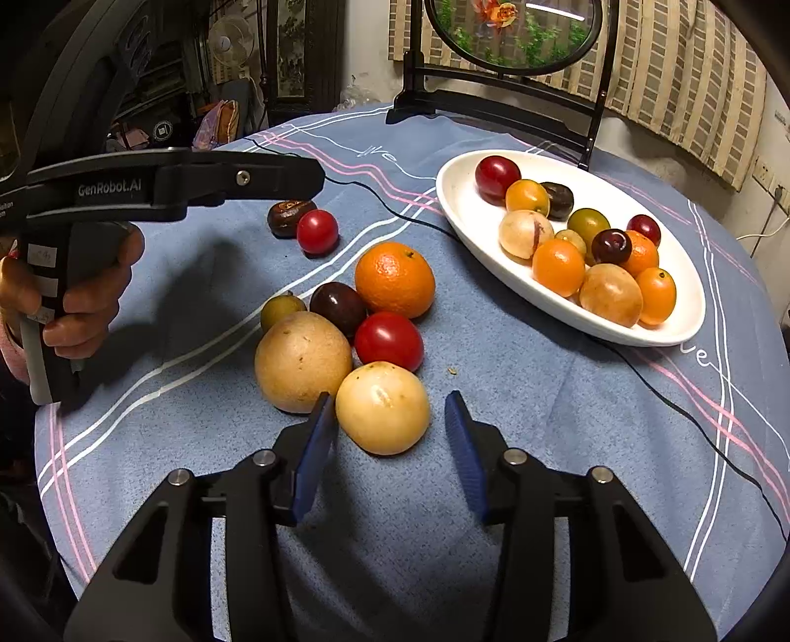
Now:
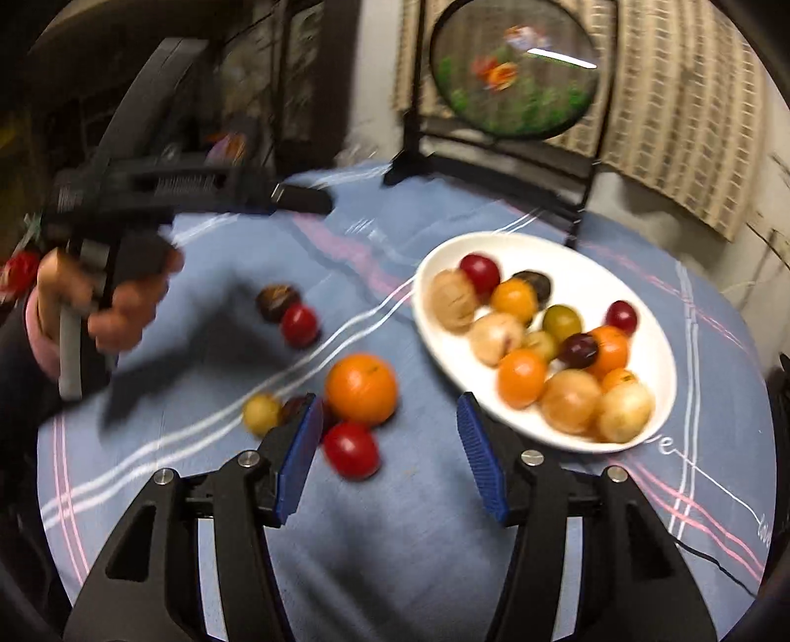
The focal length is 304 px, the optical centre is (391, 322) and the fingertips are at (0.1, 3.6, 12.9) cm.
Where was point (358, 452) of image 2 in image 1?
[400, 340]
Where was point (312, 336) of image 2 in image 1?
[332, 240]
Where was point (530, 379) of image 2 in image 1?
[570, 265]
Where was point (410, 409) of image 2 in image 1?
[445, 306]
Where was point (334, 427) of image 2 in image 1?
[368, 318]
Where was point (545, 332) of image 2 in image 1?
[574, 231]
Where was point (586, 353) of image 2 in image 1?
[620, 246]
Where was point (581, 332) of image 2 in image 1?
[611, 229]
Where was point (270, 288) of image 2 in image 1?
[282, 203]
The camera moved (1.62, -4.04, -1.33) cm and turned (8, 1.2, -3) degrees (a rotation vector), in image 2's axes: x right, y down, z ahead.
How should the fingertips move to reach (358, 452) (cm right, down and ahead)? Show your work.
Match in image 1: (400, 340)
Lens distortion: too large to triangulate
Depth ≈ 14.3 cm
Right of the camera ≈ -1.6 cm
Down from the camera ≈ 6.5 cm
From the fingertips = (right, down, depth) - fingertips = (-1.6, 6.5, 14.3) - (0.1, 3.6, 12.9) = (-1.7, 2.9, 1.4) cm
Between the fingers? no
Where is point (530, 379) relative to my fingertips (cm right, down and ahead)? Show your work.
Match in image 1: (570, 265)
Lens distortion: too large to triangulate
Depth ≈ 17.0 cm
Right of the camera ≈ 8.5 cm
Down from the camera ≈ 3.5 cm
From the fingertips = (right, down, depth) - fingertips = (8.5, 3.5, 17.0) - (0.1, 3.6, 12.9) = (8.4, -0.1, 4.1) cm
Between the fingers? no
